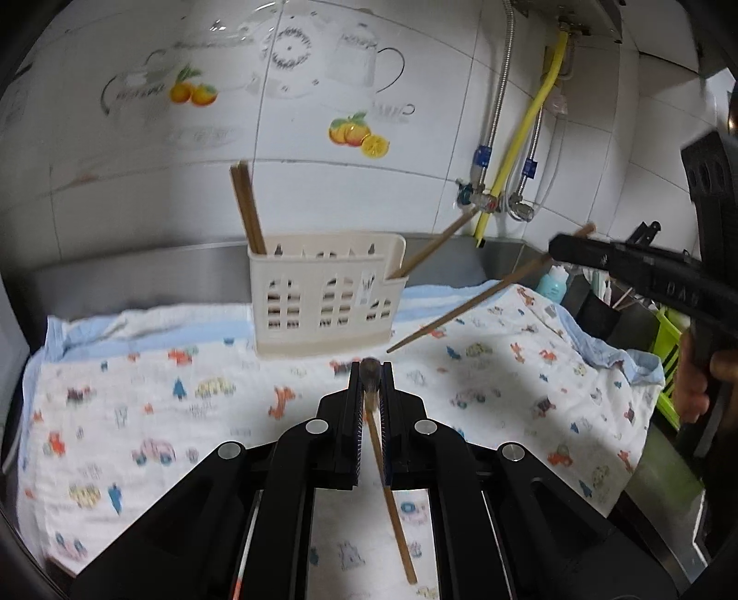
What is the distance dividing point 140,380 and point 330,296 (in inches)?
10.45

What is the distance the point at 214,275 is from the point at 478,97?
1.764 feet

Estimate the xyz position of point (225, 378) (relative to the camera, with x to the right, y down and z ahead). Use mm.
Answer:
(-174, 94, 296)

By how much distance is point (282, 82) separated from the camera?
0.275m

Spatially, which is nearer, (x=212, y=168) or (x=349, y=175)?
(x=212, y=168)

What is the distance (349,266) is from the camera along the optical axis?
0.997 feet

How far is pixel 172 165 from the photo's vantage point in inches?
10.53

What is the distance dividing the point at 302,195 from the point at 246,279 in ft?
0.471

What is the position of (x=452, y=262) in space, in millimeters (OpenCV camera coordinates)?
(165, -75, 568)

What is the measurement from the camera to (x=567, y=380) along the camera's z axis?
0.394 metres

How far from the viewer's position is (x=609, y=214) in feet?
1.498

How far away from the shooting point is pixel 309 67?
10.85 inches

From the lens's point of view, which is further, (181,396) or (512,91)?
(512,91)

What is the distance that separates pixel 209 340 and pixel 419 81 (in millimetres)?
496

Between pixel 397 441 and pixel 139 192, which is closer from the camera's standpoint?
pixel 397 441

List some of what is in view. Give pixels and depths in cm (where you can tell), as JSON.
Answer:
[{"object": "wooden chopstick", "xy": [396, 521], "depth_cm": 19.7}, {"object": "cartoon-print cloth", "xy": [138, 415]}, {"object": "green basket", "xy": [669, 351]}, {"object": "cream utensil holder", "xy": [323, 300], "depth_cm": 31.9}]

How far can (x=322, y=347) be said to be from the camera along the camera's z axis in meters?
0.360

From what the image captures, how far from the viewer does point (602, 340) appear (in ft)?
1.586
